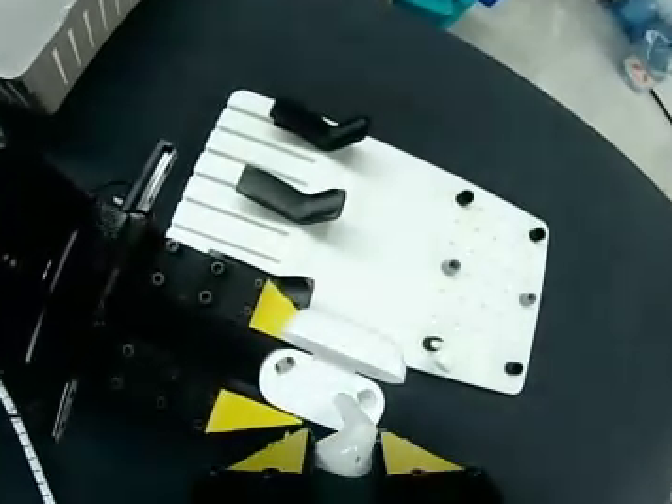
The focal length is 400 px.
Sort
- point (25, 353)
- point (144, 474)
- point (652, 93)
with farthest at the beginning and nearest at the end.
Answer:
1. point (652, 93)
2. point (144, 474)
3. point (25, 353)

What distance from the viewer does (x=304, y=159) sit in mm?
286

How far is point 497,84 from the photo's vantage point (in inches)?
14.64

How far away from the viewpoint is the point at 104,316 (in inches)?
5.34

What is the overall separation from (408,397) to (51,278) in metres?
0.245

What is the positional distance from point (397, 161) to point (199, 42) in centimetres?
20.1

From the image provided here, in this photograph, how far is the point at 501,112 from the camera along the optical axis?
36.2 cm

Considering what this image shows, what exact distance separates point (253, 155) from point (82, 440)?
0.239 meters

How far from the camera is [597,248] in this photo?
0.362 meters

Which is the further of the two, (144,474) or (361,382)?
(144,474)

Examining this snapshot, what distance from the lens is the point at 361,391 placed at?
0.147 meters

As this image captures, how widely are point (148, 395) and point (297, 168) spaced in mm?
194

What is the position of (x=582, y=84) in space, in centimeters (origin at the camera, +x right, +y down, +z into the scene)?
(123.8, -88.7, 162.1)

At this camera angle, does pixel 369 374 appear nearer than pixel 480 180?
Yes

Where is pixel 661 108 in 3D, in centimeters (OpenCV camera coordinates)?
(215.1, -102.2, 187.5)

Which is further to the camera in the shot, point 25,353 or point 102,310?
point 102,310

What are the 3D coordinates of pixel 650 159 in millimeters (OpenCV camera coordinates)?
(1735, -559, 1669)

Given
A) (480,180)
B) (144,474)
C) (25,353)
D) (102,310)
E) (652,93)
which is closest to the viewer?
(25,353)

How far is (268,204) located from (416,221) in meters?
0.114

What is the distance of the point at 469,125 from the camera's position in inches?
13.62

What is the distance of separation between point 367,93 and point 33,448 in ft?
1.277

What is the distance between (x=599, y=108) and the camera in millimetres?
1615

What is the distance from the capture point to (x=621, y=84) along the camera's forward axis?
5.781 ft
